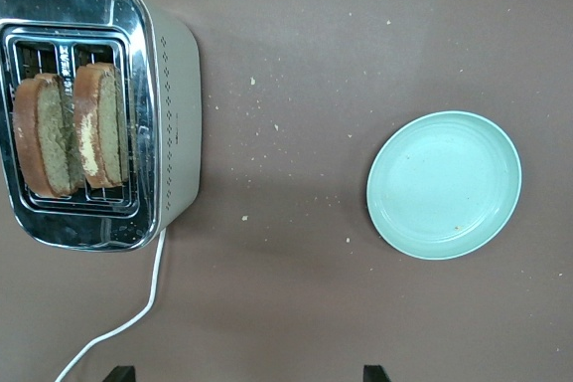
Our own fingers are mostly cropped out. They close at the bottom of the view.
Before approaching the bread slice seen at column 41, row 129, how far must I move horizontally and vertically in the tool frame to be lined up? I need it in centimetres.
It's 18.0cm left and 12.9cm up in the gripper's frame.
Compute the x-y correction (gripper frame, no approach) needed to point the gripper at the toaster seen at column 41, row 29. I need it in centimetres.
The sideways and vertical offset from the gripper's axis to the toaster seen at column 41, row 29 is 18.9cm left and 21.6cm up.
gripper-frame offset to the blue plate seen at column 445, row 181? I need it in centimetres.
The TCP reaches the blue plate seen at column 445, row 181 after a tool-frame translation of 23.8cm right, 9.4cm up and 36.3cm forward.
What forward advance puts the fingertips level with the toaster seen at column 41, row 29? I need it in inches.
Close to 7.0in.
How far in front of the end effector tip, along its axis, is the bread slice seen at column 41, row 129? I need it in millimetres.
About 157mm along the axis.
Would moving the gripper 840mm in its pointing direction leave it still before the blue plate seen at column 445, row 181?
no
